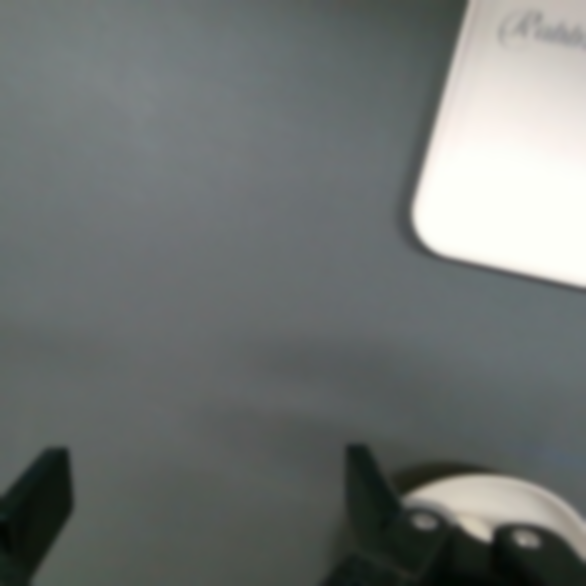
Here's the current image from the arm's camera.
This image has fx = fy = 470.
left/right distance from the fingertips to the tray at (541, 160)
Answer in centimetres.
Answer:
Roughly 23.5 cm to the right.
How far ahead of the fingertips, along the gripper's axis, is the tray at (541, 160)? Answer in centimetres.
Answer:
Approximately 20.0 cm.
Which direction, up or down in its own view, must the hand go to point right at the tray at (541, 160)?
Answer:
Should be up.
